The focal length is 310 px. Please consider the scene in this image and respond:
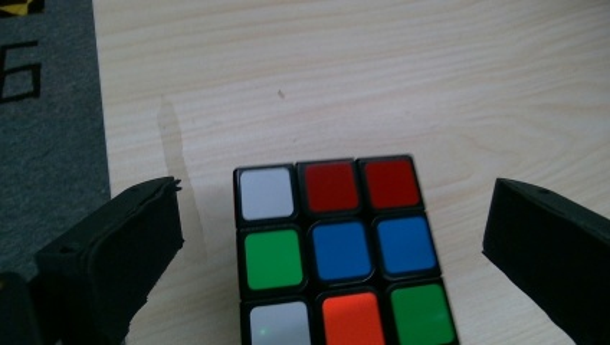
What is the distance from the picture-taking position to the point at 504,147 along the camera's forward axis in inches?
6.68

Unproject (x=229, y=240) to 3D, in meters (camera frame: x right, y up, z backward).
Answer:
(-0.034, -0.031, -0.141)

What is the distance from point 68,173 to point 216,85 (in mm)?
824

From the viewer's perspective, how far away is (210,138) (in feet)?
0.522

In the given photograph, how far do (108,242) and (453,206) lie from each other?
146 millimetres

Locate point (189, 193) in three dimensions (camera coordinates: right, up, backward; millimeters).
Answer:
(-55, -10, -148)

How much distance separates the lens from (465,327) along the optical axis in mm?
135

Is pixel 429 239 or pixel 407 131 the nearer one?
pixel 429 239

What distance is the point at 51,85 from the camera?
2.855 feet

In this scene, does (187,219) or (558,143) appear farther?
(558,143)

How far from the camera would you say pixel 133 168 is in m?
0.151

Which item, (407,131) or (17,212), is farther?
(17,212)

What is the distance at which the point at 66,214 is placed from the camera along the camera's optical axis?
747 mm

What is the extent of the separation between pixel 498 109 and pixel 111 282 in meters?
0.199

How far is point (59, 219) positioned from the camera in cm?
74.2

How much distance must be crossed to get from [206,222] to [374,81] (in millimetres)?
120

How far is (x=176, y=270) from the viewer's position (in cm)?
13.5

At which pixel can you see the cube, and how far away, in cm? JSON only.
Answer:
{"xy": [338, 252], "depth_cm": 8.7}
